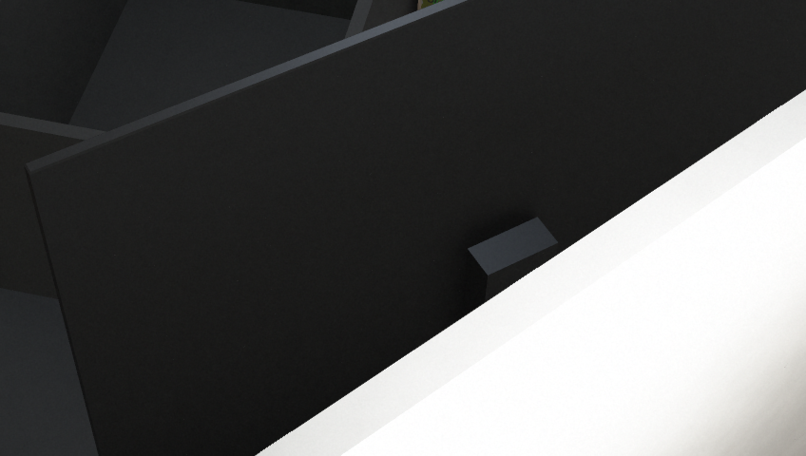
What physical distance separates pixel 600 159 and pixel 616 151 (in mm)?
13

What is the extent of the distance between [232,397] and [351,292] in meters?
0.105

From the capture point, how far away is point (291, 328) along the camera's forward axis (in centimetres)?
97.9

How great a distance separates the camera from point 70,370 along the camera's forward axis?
4.212 ft

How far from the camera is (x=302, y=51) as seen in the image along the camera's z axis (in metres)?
1.515

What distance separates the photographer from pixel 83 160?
2.522 ft

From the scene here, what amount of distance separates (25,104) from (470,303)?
1.602ft

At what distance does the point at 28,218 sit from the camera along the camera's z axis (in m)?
1.243

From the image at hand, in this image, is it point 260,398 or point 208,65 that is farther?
point 208,65

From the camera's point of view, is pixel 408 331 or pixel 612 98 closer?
pixel 612 98

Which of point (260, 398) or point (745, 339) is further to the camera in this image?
point (260, 398)

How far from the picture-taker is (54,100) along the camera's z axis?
1.401m

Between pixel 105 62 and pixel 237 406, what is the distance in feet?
1.933

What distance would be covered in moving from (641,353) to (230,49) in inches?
33.93

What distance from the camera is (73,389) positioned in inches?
50.12

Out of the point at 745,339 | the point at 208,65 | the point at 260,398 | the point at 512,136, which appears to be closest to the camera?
the point at 745,339

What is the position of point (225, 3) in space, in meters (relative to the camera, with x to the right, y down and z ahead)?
(-0.178, -0.225, 1.555)

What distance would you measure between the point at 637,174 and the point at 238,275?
312 mm

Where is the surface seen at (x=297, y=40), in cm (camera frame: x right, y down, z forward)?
(-10.4, -18.4, 152.4)

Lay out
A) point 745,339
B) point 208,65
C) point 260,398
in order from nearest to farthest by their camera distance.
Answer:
point 745,339
point 260,398
point 208,65

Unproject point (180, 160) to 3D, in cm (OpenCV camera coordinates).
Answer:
(-11.6, -3.5, 80.7)

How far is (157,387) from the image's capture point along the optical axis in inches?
37.28

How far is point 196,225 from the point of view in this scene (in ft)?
2.800
